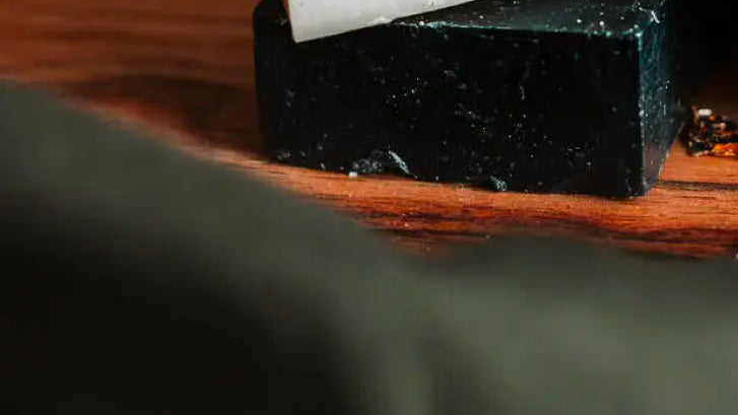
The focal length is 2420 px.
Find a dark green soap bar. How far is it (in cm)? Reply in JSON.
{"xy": [497, 86], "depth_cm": 36.2}
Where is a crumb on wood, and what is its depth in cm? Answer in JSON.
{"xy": [720, 137], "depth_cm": 38.2}
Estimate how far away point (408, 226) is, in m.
0.363
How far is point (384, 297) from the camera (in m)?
0.289
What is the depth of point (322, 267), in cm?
29.2
